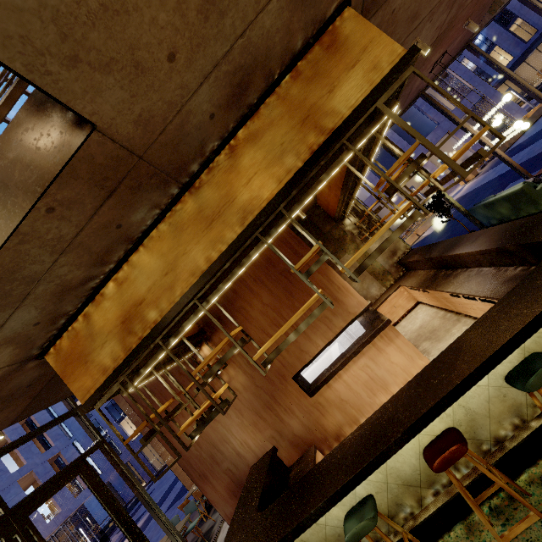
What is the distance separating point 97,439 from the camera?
6.41m

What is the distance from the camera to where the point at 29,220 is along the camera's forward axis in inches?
82.3

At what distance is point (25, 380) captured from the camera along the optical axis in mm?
3805

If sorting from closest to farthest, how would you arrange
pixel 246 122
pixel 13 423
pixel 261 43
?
pixel 261 43
pixel 246 122
pixel 13 423

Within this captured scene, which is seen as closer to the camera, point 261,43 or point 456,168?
point 261,43

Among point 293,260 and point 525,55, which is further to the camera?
point 525,55

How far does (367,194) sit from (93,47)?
2914 centimetres

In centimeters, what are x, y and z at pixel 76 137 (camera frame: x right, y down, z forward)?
(-140, -96, 196)

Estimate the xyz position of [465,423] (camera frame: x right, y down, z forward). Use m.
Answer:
(2.03, 1.60, 2.83)

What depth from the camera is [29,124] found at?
2033mm

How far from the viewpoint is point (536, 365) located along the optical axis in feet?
7.55

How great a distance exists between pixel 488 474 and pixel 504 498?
2.69 feet

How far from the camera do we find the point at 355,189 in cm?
629

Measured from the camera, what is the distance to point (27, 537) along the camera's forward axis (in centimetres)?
444

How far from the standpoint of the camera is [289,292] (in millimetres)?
5684

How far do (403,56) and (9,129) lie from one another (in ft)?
11.9

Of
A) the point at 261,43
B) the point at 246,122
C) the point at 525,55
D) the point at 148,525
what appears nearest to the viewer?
the point at 261,43

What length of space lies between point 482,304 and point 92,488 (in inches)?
322

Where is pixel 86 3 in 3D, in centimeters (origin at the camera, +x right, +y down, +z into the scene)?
(-98, -142, 144)

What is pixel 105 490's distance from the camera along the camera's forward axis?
225 inches

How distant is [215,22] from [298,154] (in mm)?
1349

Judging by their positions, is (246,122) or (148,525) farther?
(148,525)

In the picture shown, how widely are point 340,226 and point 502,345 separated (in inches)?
291
